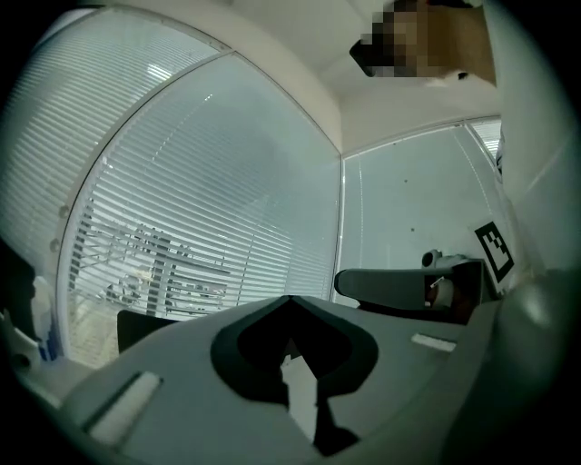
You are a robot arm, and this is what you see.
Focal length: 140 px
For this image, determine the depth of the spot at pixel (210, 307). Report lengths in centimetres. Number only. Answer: 35.0
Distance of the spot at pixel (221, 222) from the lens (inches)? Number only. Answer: 16.2
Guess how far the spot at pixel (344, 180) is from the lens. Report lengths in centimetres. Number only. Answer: 105.8
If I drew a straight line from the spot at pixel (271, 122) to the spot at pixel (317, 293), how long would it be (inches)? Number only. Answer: 37.5
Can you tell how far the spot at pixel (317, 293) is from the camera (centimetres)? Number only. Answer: 71.6
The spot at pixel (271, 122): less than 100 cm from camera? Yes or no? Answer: yes
